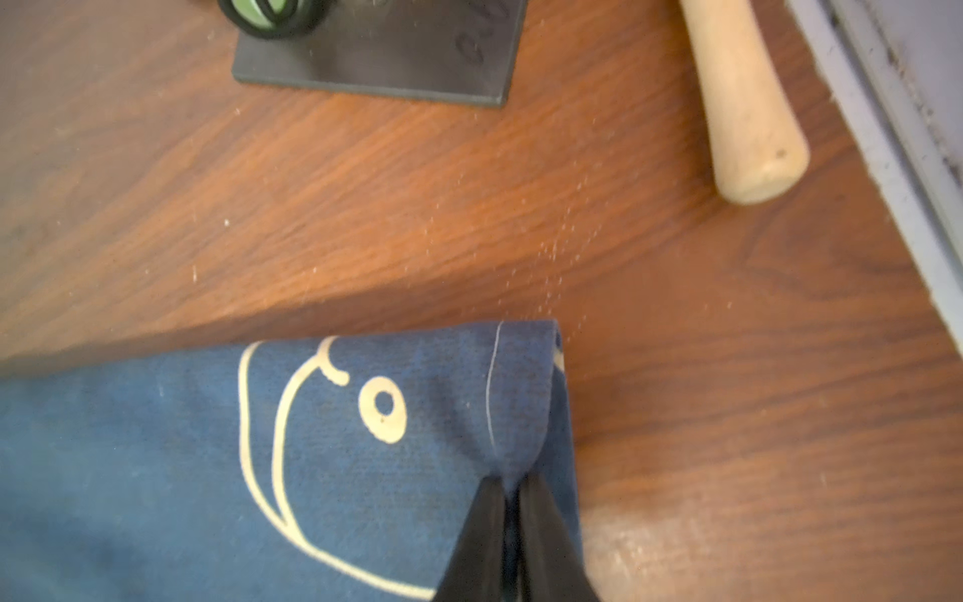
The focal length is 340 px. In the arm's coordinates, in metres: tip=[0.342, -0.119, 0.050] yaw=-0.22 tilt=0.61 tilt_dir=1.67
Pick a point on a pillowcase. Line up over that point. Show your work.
Pillowcase: at (209, 443)
Going straight down, the gripper lands at: (507, 496)
Offset right in the picture ≈ -0.126 m
Offset up in the picture ≈ 0.000 m
Picture right, in the arm's axes = (cos(yaw), sin(yaw)) = (cos(-0.22), sin(-0.22)) = (0.976, -0.218)
Picture up, in the arm's axes = (-sin(yaw), cos(yaw)) = (0.218, 0.976)
Move = offset right × picture right + offset up × picture up = -0.126 × (0.976, -0.218) + 0.000 × (0.218, 0.976) = (-0.123, 0.027) m
New position = tip + move = (0.342, -0.119) + (-0.123, 0.027) = (0.219, -0.092) m
Distance to move = √((-0.123)² + 0.027²) = 0.126 m
Lined up before moving (within 0.02 m)? 0.126 ≥ 0.02, so no
